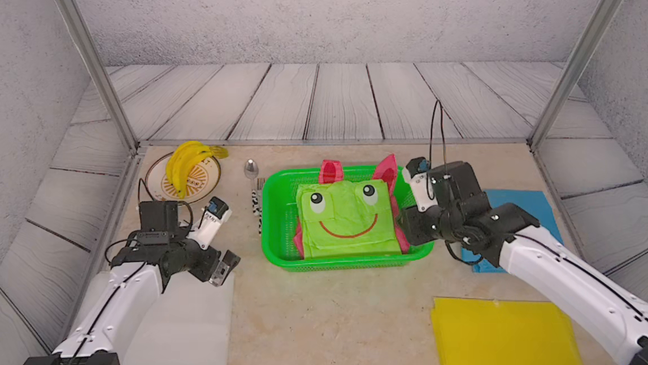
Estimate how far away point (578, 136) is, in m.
1.086
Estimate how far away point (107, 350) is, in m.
0.448
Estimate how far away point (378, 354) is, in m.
0.854
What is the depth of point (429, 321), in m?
0.896
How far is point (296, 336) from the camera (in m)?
0.879
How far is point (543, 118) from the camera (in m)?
1.190
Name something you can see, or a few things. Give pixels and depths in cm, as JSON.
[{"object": "yellow banana bunch", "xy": [187, 154], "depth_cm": 112.3}, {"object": "cow pattern handle spoon", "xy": [252, 169], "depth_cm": 115.9}]
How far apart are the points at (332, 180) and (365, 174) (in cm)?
8.4
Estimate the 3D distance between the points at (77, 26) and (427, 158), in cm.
82.6
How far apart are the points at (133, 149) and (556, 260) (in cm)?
112.6
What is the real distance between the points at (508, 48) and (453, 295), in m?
0.609
